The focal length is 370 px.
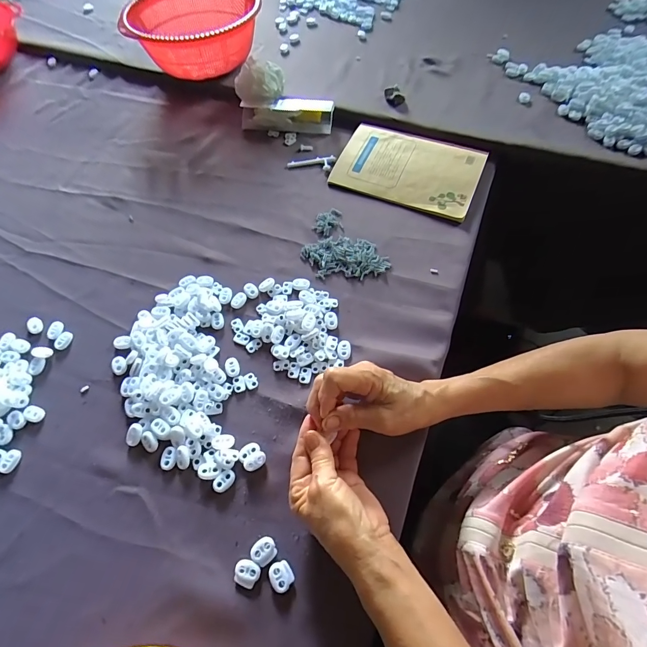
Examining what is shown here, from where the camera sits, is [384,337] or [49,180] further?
[49,180]

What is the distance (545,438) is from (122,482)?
0.44m

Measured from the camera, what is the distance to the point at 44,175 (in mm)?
606

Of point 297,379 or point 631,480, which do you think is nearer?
point 631,480

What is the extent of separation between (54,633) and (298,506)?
0.778ft

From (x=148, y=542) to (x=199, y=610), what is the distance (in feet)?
0.25

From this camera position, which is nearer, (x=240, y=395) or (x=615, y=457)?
(x=615, y=457)

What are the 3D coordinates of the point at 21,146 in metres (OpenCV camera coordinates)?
(-0.533, -0.312, 0.647)

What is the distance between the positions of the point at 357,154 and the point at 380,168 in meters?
0.05

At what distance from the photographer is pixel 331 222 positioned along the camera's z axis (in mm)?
525

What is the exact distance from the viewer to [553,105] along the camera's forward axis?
0.62 m

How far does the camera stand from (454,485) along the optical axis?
0.43m

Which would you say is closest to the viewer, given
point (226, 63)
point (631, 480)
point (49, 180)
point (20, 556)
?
point (631, 480)

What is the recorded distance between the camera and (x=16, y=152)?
2.102 feet

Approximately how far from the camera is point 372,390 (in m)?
0.33

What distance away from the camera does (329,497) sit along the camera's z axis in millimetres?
292

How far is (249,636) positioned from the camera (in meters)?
0.30

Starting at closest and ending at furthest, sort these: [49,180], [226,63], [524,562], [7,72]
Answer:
[524,562] → [49,180] → [226,63] → [7,72]

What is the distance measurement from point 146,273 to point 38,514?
292 millimetres

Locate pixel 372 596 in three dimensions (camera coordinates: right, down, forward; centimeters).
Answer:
(3.5, 19.6, 26.3)

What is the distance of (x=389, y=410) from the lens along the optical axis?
32.8 cm

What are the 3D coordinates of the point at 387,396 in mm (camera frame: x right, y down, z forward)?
(57, 65, 327)
